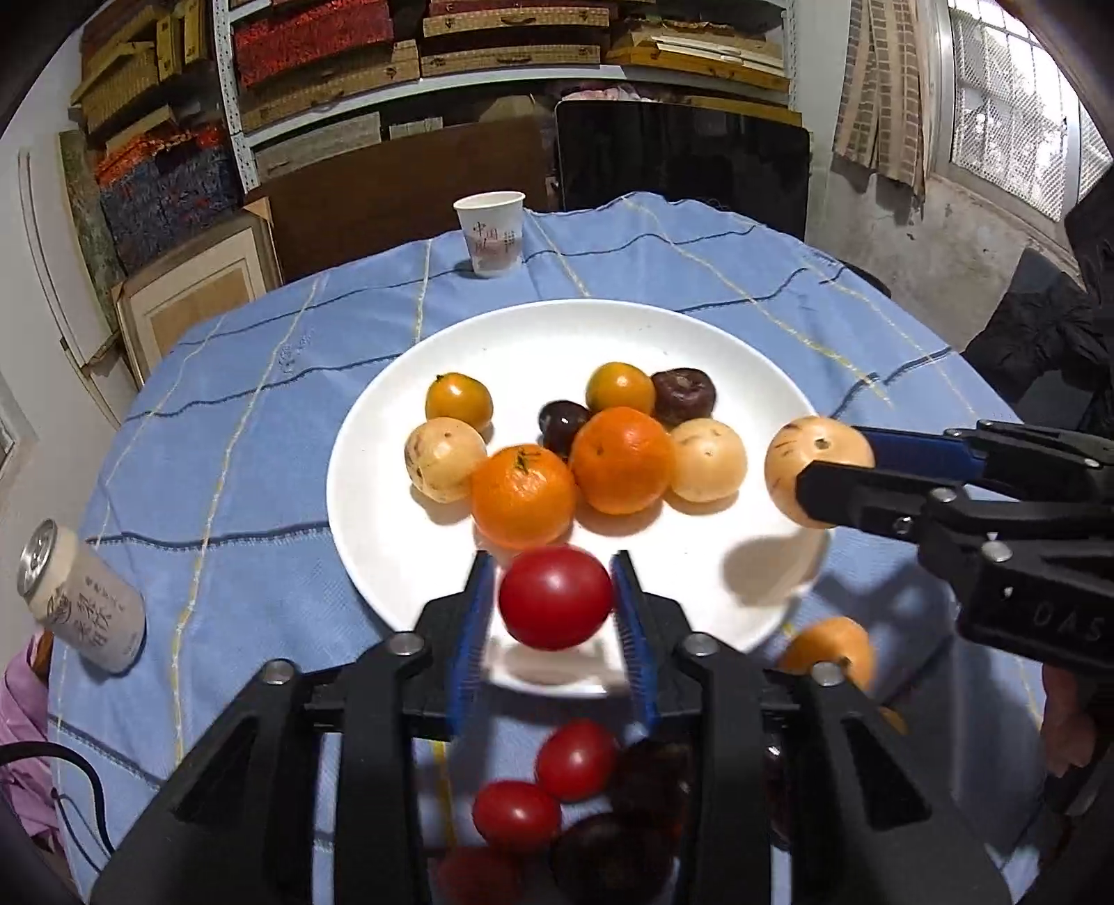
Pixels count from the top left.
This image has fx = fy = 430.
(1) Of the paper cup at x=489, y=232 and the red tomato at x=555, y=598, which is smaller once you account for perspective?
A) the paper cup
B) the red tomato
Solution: B
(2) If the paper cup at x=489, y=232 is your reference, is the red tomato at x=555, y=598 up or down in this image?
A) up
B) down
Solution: B
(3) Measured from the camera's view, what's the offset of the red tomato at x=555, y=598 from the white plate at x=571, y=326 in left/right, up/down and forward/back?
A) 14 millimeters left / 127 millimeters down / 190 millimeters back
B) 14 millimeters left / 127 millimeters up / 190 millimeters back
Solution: A
